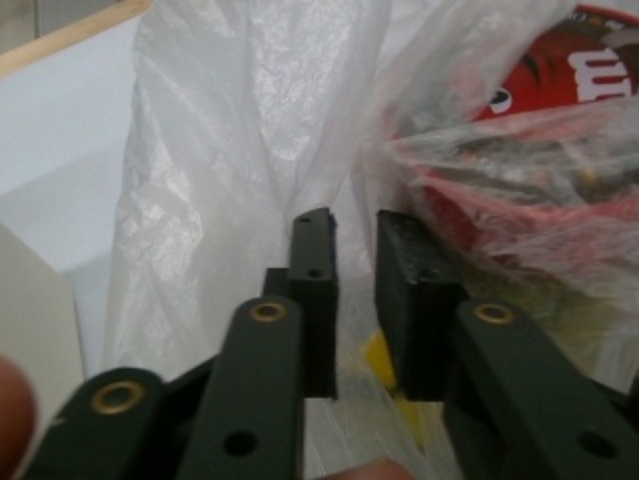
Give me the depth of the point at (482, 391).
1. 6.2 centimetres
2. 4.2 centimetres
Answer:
1
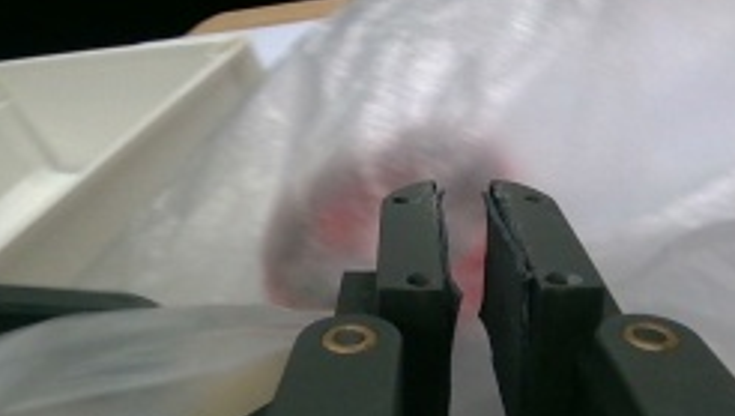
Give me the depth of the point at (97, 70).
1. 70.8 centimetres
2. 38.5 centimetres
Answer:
2
